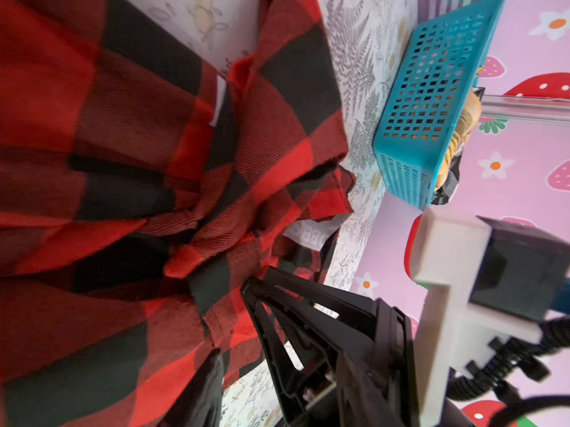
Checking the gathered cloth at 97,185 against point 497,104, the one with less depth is the gathered cloth at 97,185.
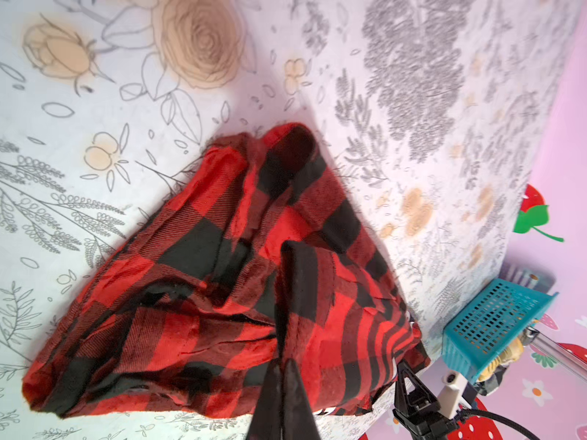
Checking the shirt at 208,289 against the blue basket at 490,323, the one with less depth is the shirt.
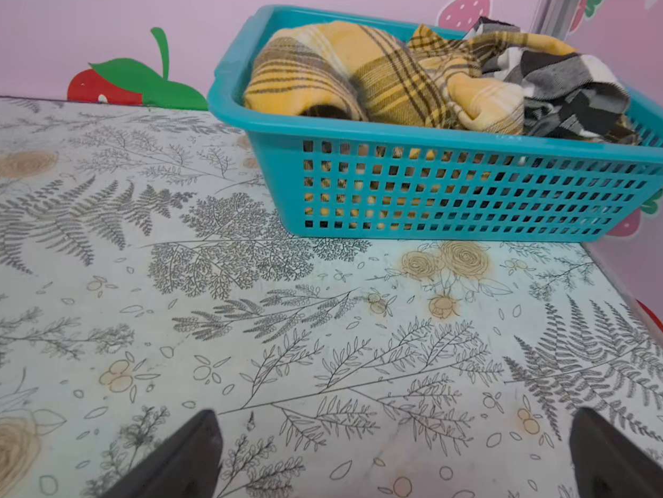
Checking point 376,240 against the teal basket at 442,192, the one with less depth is the teal basket at 442,192.
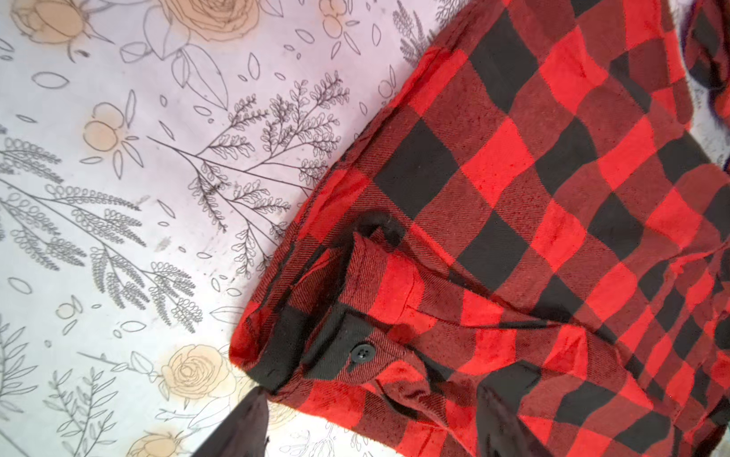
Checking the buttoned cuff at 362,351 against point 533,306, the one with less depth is the buttoned cuff at 362,351.
